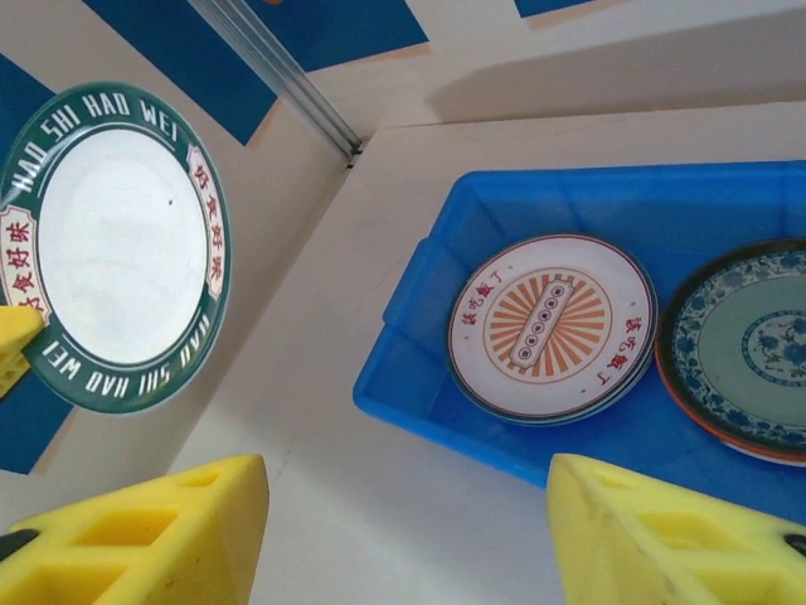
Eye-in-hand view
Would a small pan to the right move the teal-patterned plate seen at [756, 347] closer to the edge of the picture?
no

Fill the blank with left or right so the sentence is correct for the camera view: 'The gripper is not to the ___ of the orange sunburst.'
right

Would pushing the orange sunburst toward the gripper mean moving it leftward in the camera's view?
yes

